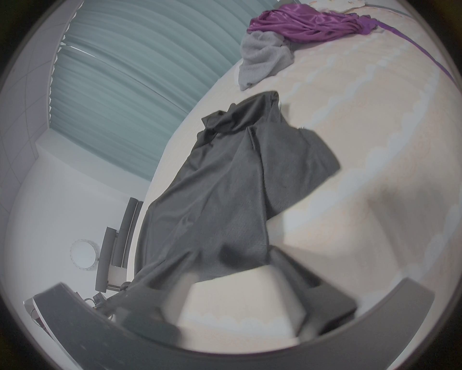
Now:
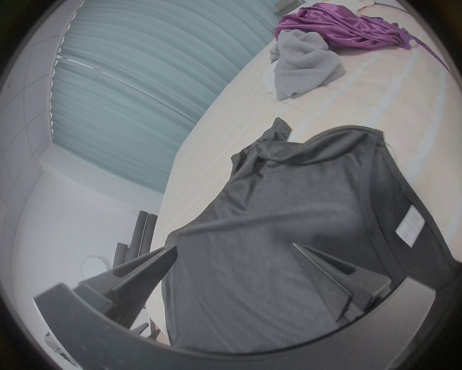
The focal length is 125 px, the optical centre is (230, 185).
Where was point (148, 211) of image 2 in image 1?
[138, 199]
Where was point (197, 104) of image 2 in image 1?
[191, 96]
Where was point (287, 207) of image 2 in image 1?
[218, 161]
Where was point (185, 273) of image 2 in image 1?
[155, 232]
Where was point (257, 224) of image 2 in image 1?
[200, 177]
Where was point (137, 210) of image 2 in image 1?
[127, 197]
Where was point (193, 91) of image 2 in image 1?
[188, 83]
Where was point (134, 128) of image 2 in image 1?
[129, 115]
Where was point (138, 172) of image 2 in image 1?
[130, 159]
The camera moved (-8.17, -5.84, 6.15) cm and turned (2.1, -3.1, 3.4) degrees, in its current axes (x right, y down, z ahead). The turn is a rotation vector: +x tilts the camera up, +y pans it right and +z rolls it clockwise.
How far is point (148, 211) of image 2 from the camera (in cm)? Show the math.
Same point in image 1: (138, 199)
Lens distortion: too large to triangulate
Depth ≈ 202.5 cm
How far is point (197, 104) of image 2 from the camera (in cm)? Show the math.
Same point in image 1: (191, 96)
Lens distortion: too large to triangulate
Depth ≈ 123.9 cm
